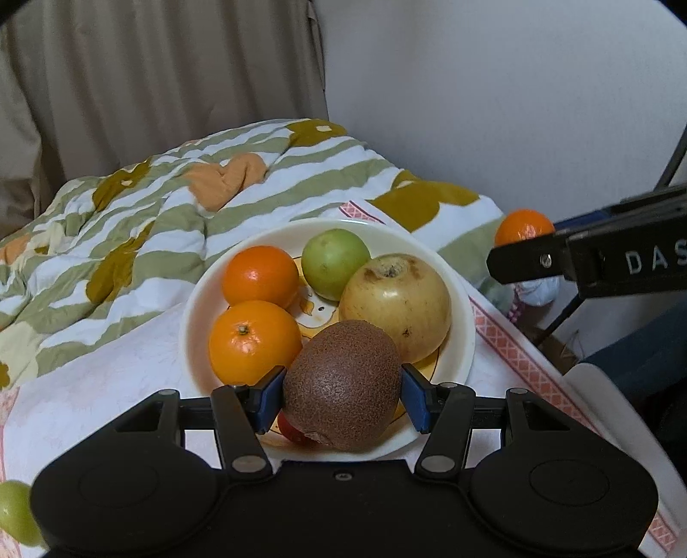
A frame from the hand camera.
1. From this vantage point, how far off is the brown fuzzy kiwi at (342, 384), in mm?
about 128 mm
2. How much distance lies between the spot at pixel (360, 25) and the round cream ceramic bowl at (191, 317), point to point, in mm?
about 1026 mm
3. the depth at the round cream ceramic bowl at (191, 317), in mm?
about 208 mm
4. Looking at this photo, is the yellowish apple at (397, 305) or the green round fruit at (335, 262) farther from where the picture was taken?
the green round fruit
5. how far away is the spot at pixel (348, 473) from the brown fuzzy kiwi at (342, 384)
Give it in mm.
about 66 mm
